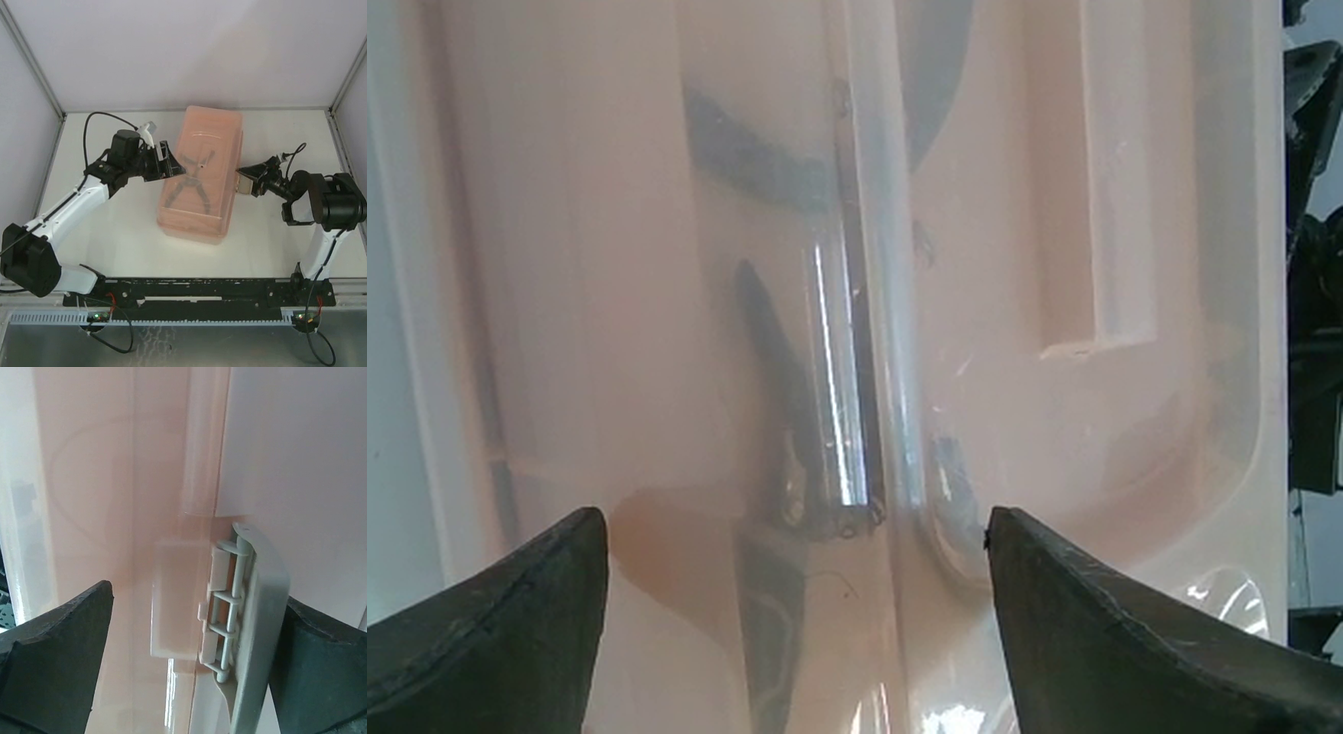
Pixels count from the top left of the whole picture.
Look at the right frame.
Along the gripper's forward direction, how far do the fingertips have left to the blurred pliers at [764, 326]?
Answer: 3.2 centimeters
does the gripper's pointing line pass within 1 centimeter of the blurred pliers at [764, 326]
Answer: No
